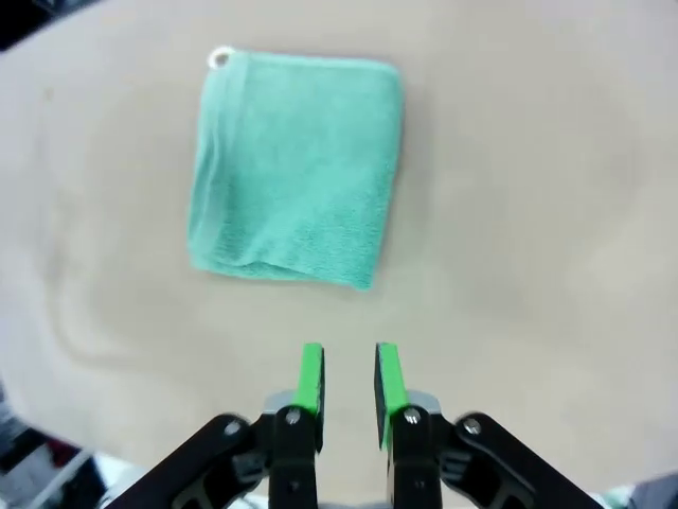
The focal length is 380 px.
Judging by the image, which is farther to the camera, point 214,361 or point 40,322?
point 40,322

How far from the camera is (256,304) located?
13.94 inches

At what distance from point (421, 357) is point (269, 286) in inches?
6.05

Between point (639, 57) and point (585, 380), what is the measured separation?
32.4 centimetres

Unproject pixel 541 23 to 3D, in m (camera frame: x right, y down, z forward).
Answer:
(0.176, -0.208, 0.258)

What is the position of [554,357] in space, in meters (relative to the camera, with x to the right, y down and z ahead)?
(0.205, 0.092, 0.322)

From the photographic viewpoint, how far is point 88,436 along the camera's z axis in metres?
0.449

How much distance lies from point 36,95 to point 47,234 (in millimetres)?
181

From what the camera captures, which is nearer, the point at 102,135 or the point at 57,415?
the point at 102,135

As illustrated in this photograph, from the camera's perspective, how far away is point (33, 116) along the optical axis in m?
0.349

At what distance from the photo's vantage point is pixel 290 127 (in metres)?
0.310

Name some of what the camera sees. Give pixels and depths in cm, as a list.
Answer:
- towel (297, 171): 31.8 cm

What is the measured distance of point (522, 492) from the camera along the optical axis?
7.2 centimetres

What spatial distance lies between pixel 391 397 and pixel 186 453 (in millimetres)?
60

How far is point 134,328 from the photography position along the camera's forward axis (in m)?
0.384

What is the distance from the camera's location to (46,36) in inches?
12.68

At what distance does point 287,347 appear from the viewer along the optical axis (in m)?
0.359

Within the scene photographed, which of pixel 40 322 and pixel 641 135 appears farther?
pixel 40 322
